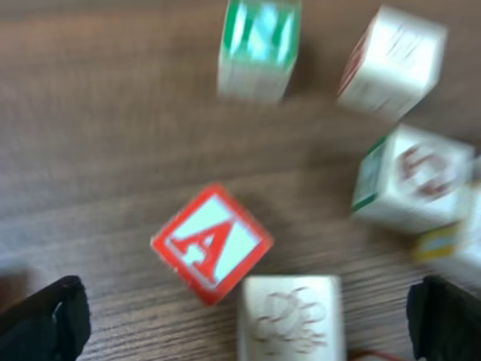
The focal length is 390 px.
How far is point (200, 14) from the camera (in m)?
0.20
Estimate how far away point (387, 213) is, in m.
0.15
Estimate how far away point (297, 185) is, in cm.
17.7
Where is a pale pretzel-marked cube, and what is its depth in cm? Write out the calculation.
Pixel: (411, 189)
Edge pixels: (362, 165), (462, 197)
Apparent span = √((462 − 362)² + (197 − 165)²) = 105 px
Physical span ≈ 4.0 cm
Distance = focal length × physical span ÷ apparent span = 390 × 4.0 ÷ 105 = 14.9 cm
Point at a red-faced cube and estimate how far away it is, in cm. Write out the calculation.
Pixel: (213, 241)
Edge pixels: (179, 275), (245, 212)
Apparent span = √((245 − 179)² + (275 − 212)²) = 91 px
Physical span ≈ 3.0 cm
Distance = focal length × physical span ÷ apparent span = 390 × 3.0 ÷ 91 = 12.9 cm
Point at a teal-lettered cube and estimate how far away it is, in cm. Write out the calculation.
Pixel: (260, 32)
Edge pixels: (221, 44), (296, 53)
Apparent span = √((296 − 221)² + (53 − 44)²) = 76 px
Physical span ≈ 3.1 cm
Distance = focal length × physical span ÷ apparent span = 390 × 3.1 ÷ 76 = 15.9 cm
